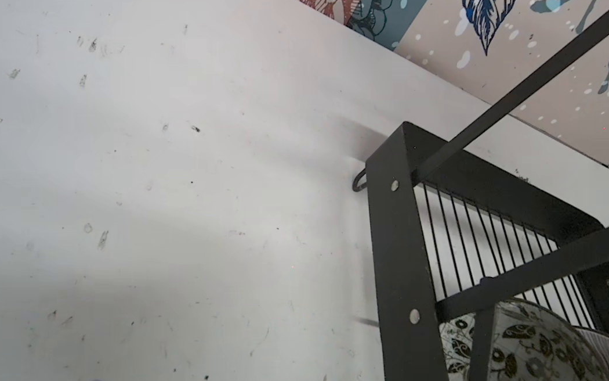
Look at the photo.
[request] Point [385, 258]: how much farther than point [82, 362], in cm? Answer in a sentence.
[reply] I'd say 8.5 cm.
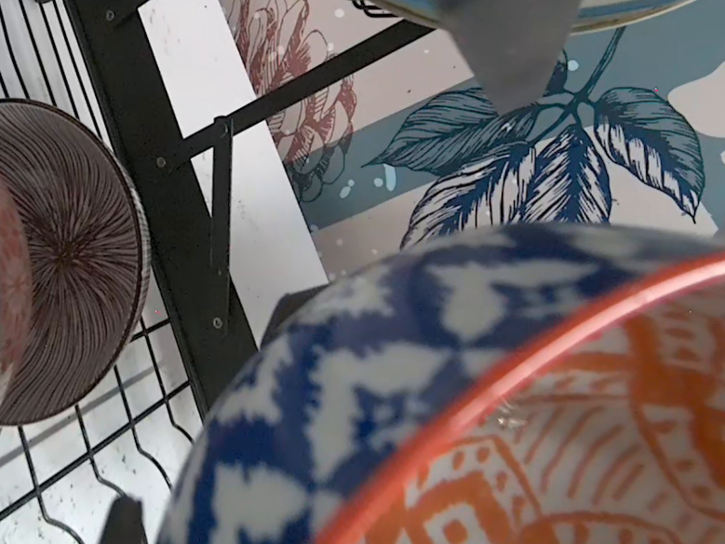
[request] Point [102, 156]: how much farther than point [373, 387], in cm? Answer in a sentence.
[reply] I'd say 13.9 cm.
